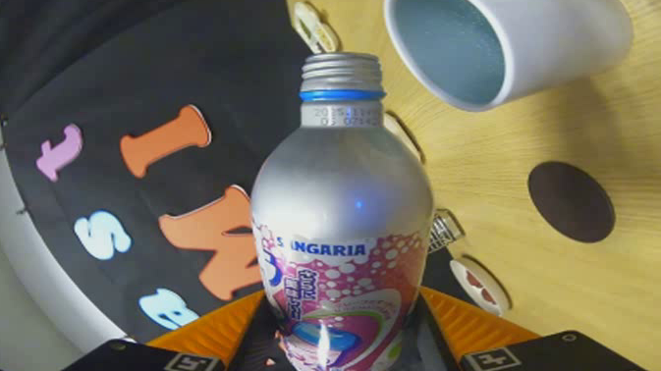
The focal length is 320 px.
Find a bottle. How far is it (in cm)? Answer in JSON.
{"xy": [342, 226], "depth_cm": 9.1}
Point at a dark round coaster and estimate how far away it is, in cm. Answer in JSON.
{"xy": [570, 201], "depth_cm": 20.0}
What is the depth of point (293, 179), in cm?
9.5
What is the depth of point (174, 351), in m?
0.08
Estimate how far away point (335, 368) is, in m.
0.11
